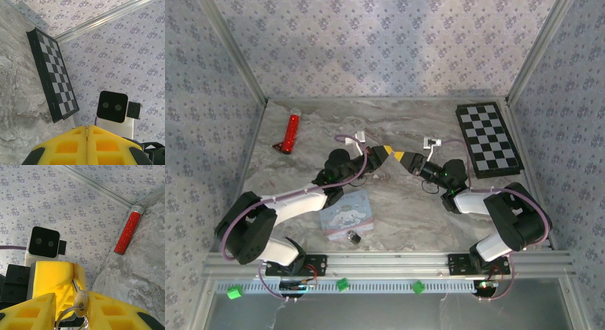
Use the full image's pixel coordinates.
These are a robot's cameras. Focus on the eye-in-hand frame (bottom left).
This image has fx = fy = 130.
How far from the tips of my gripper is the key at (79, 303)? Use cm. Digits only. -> 0.7
